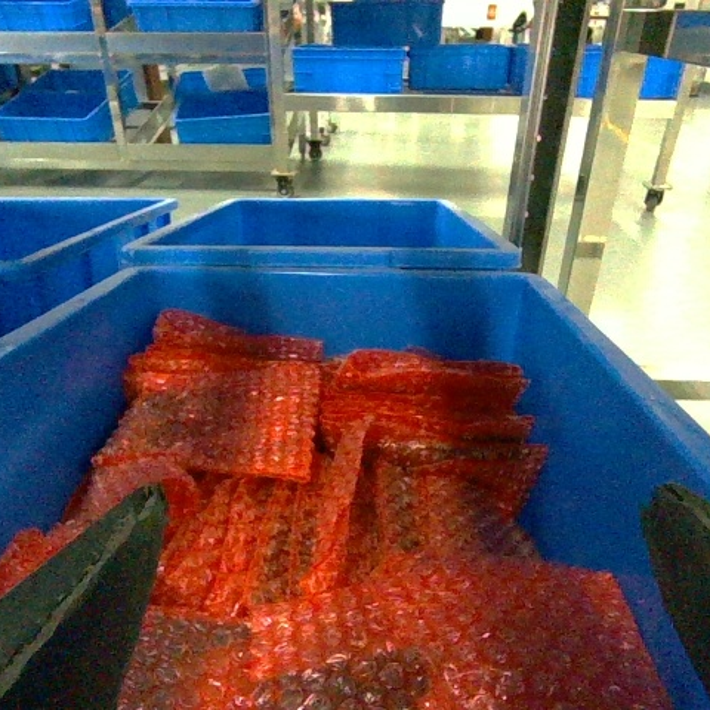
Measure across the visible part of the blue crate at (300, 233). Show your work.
Actual size ≈ 35.7 cm
Opposite edges: (151, 233), (496, 233)
Size in pixels = 496 − 151 = 345 px
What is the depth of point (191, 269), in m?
0.505
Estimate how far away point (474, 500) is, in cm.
38.5
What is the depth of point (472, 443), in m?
0.409
